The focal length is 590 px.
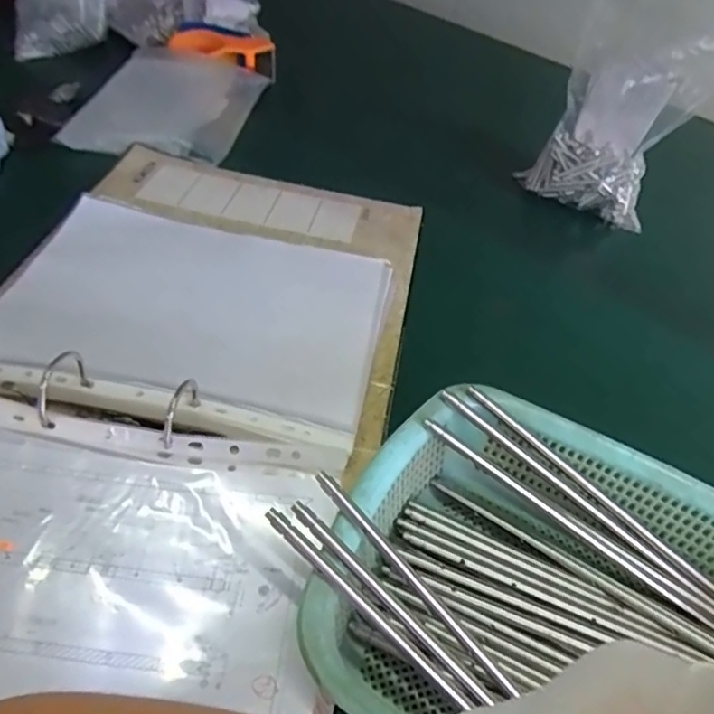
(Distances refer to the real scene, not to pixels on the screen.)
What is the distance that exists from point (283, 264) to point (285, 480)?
252mm

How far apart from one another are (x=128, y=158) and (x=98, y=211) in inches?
5.10

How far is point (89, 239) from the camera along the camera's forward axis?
0.519 metres

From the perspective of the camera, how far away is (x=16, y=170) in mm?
595

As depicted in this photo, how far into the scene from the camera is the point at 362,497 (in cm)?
32.8

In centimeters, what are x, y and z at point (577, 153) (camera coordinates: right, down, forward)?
(25.7, -23.7, 68.5)

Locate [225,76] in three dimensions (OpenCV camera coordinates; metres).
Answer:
(-0.167, -0.357, 0.748)

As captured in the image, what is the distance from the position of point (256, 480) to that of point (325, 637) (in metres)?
0.121

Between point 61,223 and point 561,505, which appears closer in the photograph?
point 561,505

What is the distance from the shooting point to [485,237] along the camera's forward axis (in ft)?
2.446

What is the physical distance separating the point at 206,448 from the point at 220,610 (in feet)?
0.318

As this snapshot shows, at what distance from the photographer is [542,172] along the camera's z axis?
2.318 ft

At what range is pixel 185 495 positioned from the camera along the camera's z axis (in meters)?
0.360

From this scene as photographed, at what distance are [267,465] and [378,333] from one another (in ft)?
0.602

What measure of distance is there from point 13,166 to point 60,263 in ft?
0.558

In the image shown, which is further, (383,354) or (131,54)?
(131,54)

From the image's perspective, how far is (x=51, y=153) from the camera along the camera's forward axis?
60.6 centimetres

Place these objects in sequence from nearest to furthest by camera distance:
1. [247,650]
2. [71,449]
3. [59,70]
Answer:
[247,650] < [71,449] < [59,70]

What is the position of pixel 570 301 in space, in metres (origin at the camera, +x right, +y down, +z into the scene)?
(0.260, -0.068, 0.715)

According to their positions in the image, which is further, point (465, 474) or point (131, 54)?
point (131, 54)

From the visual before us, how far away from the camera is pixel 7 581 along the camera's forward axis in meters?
0.307

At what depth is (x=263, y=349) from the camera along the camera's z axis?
543mm

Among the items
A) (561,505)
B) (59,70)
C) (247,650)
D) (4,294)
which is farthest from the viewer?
(59,70)
